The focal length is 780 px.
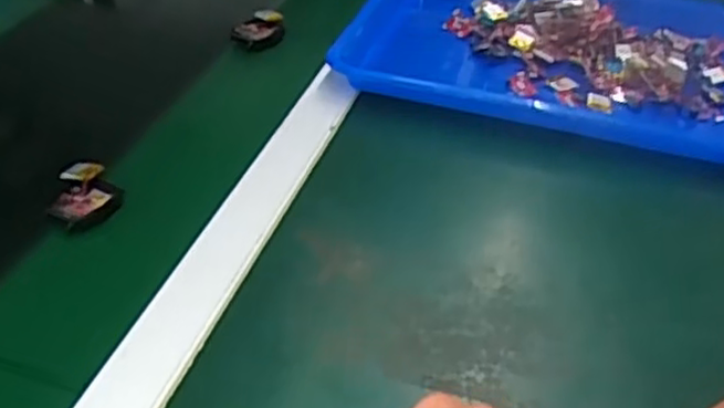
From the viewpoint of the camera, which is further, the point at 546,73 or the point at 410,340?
the point at 546,73

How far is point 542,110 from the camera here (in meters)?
0.574

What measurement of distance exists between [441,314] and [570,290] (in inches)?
3.22

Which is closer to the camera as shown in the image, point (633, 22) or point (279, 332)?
point (279, 332)

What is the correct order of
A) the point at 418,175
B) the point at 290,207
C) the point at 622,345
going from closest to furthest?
the point at 622,345 < the point at 290,207 < the point at 418,175

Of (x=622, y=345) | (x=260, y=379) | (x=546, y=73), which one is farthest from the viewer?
(x=546, y=73)

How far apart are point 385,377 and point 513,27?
15.43 inches

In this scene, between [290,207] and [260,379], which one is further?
[290,207]

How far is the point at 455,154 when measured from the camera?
0.577m

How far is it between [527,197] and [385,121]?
130mm

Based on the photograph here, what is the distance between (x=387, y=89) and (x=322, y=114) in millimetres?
55

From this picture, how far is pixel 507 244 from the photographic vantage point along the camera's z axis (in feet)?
1.599

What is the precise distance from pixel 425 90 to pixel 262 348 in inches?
10.31

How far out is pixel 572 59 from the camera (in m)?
0.652

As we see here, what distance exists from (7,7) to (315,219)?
1.517 ft

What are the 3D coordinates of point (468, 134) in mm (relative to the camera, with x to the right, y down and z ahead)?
(80, -53, 593)

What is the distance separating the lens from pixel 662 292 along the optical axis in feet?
1.529

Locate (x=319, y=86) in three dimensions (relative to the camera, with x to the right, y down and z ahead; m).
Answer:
(-0.033, -0.092, 0.606)

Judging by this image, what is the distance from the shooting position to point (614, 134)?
570 mm

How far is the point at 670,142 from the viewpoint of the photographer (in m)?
0.569

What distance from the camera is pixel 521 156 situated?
572mm

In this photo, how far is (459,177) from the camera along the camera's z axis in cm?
56.0

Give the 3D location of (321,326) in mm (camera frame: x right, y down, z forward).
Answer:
(-23, 67, 426)
